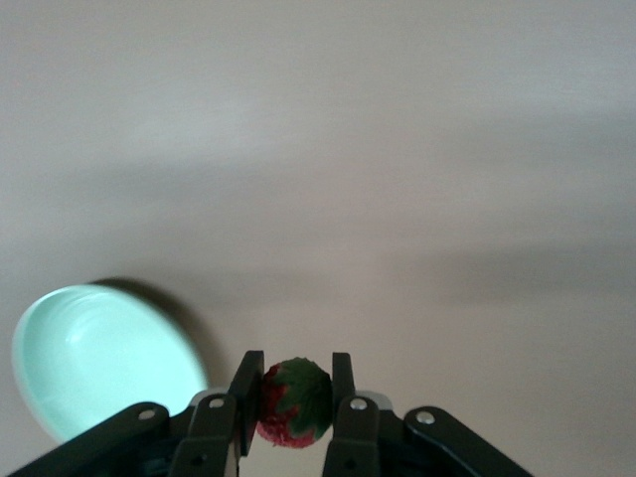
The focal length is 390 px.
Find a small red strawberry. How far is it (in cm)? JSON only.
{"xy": [294, 417], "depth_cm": 13.3}
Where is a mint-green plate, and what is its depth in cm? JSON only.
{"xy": [97, 352], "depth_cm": 37.5}
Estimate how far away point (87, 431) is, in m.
0.10
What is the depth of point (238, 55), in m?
0.28
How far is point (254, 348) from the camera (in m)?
0.34
